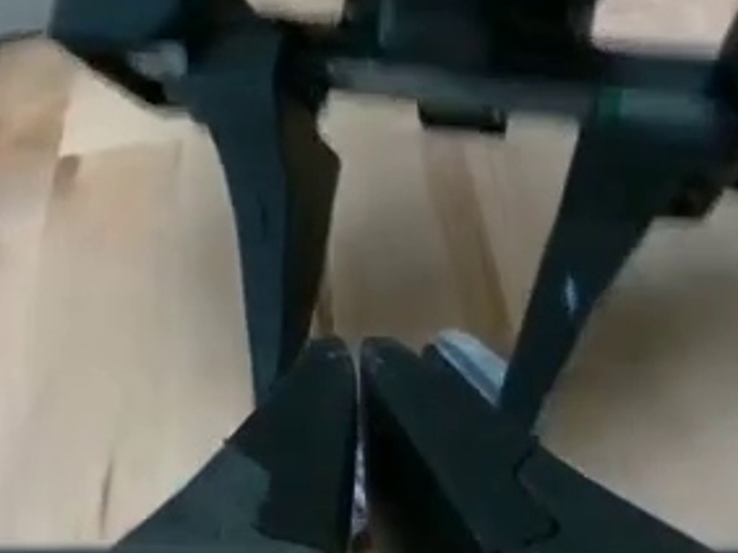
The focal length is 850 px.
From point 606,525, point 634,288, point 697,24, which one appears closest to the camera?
point 606,525

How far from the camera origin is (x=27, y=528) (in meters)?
0.189

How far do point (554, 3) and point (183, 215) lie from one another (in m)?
0.126

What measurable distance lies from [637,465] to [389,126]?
0.411ft

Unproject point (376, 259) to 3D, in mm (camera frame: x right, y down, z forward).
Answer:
(2, -5, 229)

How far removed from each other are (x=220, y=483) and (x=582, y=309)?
11.6cm

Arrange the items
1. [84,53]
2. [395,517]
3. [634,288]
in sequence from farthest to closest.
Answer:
1. [634,288]
2. [84,53]
3. [395,517]

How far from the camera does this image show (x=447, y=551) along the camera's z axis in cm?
7.1

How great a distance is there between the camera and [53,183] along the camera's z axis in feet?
0.867

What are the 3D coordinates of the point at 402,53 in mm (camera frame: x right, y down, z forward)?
(7, -47, 178)

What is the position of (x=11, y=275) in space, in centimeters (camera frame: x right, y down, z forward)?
(-10.6, 0.0, 24.0)

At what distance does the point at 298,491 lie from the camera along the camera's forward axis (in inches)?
2.61

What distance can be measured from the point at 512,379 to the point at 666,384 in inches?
1.69

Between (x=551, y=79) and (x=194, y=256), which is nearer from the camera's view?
(x=551, y=79)

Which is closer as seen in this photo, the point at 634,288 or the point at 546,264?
the point at 546,264

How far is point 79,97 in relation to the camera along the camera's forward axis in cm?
29.2

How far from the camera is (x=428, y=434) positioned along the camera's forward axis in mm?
79

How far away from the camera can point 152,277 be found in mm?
233

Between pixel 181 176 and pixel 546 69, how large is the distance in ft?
0.415

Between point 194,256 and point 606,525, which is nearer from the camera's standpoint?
point 606,525

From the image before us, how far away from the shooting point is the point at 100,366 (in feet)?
0.709

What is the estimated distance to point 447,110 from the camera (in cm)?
20.8
